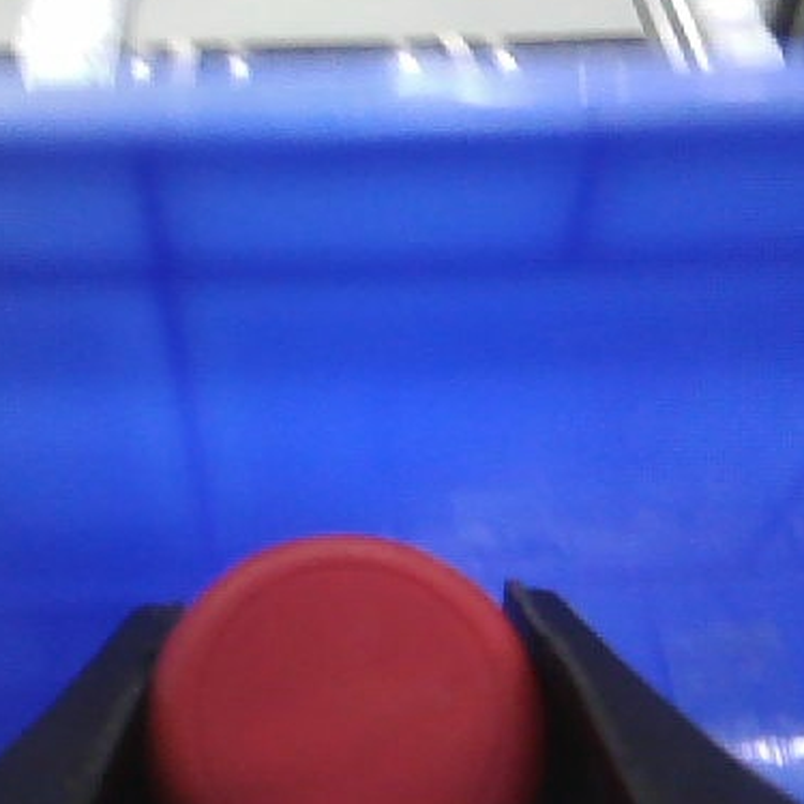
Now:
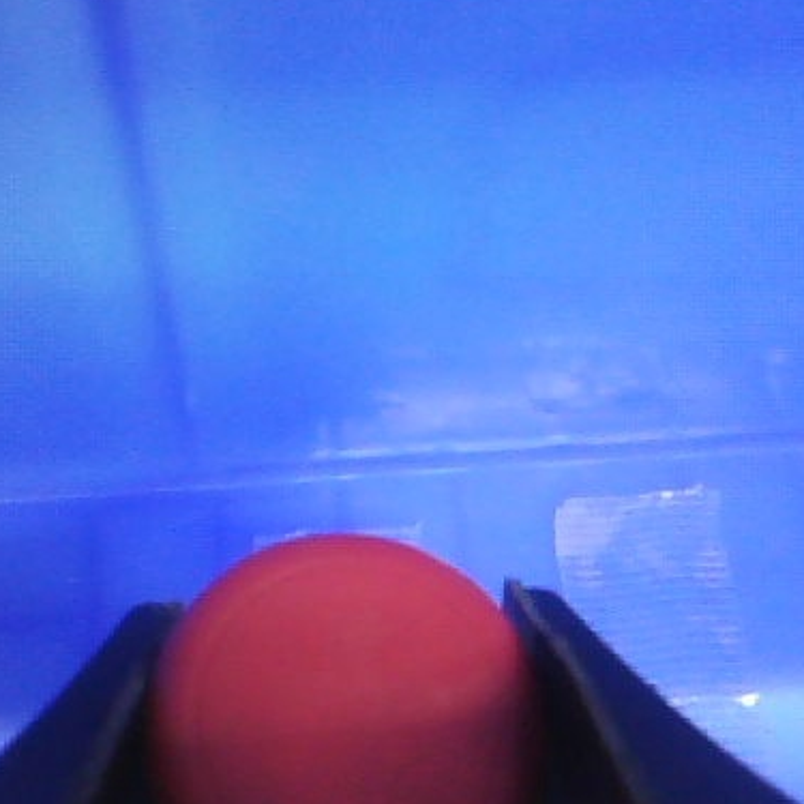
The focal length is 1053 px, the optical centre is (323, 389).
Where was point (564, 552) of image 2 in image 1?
hidden
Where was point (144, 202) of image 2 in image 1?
[190, 415]
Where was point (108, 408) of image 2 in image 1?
[162, 540]
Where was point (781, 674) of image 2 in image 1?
hidden
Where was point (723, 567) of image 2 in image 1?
hidden
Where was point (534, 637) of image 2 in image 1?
on the gripper
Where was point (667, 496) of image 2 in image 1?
hidden
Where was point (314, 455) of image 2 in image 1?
hidden
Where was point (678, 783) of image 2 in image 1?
on the gripper
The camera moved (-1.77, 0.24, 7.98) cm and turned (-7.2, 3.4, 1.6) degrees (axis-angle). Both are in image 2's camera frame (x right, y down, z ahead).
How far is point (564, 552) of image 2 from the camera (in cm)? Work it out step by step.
Same point in image 1: hidden, so can't triangulate
Estimated depth ≈ 19.6 cm
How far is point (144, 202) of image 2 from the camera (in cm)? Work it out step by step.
Same point in image 1: (190, 415)
Lens distortion: small
Corrected for the turn = (190, 415) rotated by (7.2, -3.4, -1.6) degrees = (124, 287)
Disparity in y = 287 - 202 = 85 px
Pixels from centre = 287 - 389 = -102 px
Depth = (focal length × move down - pixels from centre × move ahead) / disparity = (1053 × 0.24 - (-102) × 7.98) / 85 = (252.72 - (-813.96)) / 85 = 1066.68 / 85 = 12.5 cm
